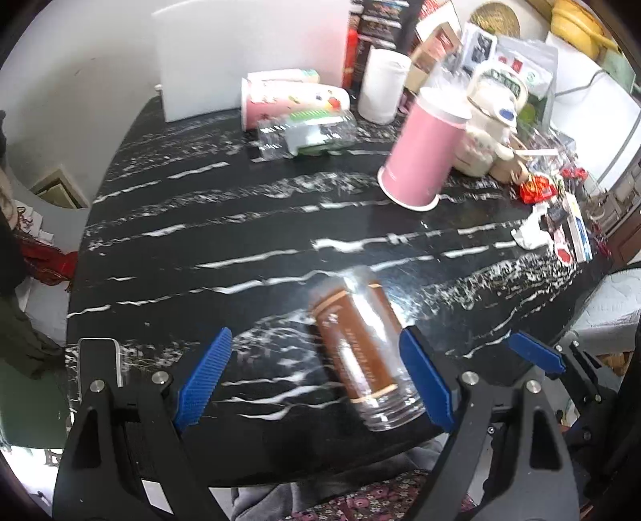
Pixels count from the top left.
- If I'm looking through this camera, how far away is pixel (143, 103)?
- 46.1 centimetres
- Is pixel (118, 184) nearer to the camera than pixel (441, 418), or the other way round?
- pixel (441, 418)
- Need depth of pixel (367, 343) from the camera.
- 15.7 centimetres
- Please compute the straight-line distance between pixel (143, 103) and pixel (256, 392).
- 74.7 centimetres
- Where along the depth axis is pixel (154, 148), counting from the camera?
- 33.4 centimetres
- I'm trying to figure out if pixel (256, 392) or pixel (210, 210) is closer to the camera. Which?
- pixel (256, 392)
